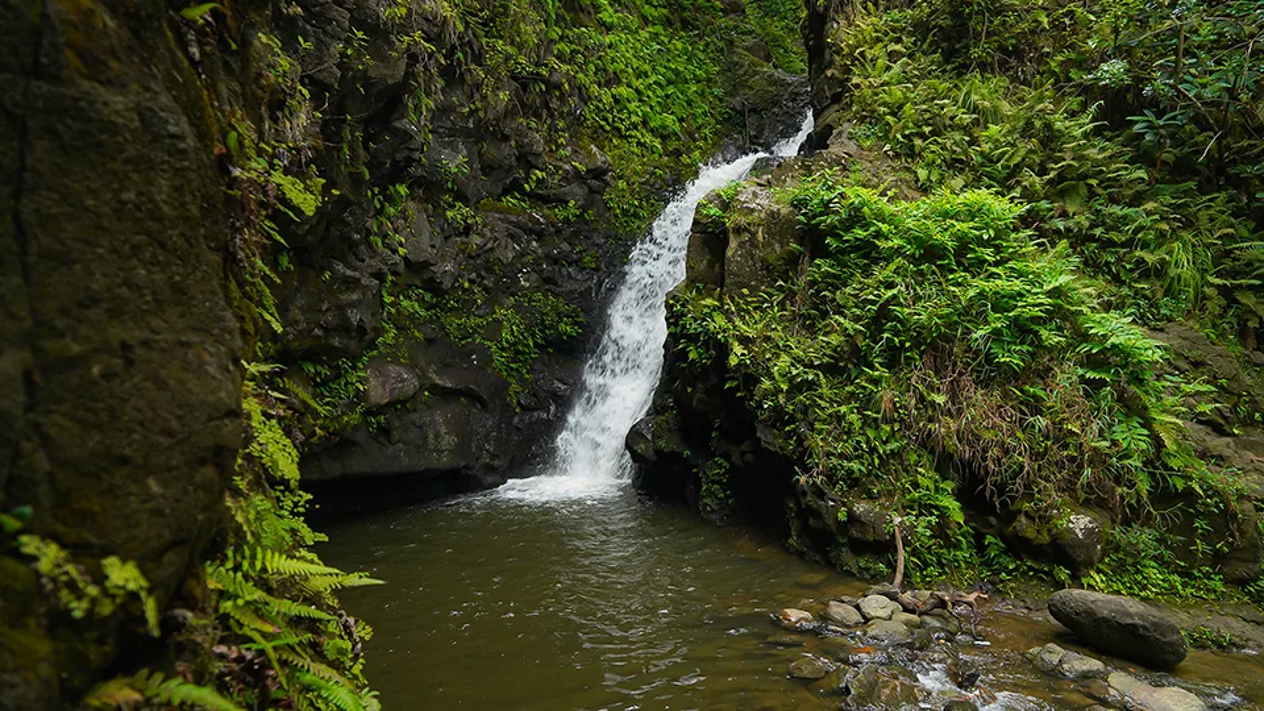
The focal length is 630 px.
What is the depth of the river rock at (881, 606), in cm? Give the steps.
Edge pixels: (858, 608), (900, 606)
Real size ≈ 36.7 cm
Apparent size = √((900 − 858)² + (608 − 606)²) = 42 px
Depth = focal length × real size / apparent size = 630 × 36.7 / 42 = 550.5 cm
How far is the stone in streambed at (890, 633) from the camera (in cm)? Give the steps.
Edge pixels: (865, 630), (910, 632)
Real size ≈ 36.1 cm
Apparent size = √((910 − 865)² + (632 − 630)²) = 45 px
Depth = focal length × real size / apparent size = 630 × 36.1 / 45 = 505.4 cm
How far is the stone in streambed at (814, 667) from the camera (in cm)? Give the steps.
Edge pixels: (788, 667), (835, 667)
Real size ≈ 33.5 cm
Apparent size = 835 − 788 = 47 px
Depth = focal length × real size / apparent size = 630 × 33.5 / 47 = 449.0 cm
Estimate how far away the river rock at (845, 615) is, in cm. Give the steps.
Edge pixels: (825, 610), (864, 619)
Real size ≈ 34.0 cm
Apparent size = √((864 − 825)² + (619 − 610)²) = 40 px
Depth = focal length × real size / apparent size = 630 × 34.0 / 40 = 535.5 cm
